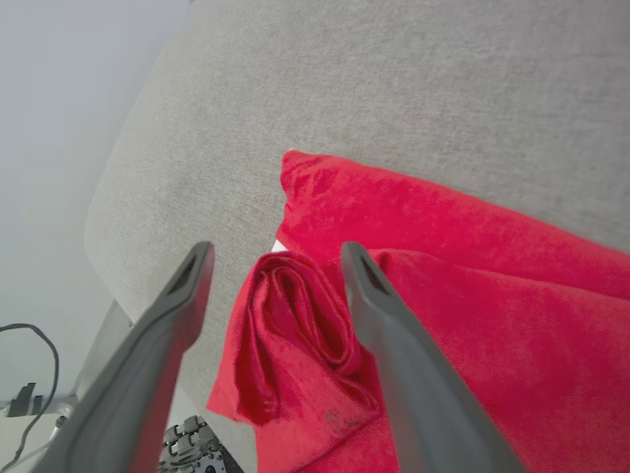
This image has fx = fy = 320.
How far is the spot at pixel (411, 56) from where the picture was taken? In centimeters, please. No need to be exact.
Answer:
21 centimetres
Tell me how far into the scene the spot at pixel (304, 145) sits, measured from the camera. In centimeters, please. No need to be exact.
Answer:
24 centimetres
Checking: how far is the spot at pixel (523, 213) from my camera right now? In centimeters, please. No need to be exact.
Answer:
15 centimetres
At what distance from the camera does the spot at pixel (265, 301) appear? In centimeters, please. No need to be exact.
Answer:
15 centimetres
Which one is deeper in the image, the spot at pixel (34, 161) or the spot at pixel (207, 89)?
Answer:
The spot at pixel (34, 161)
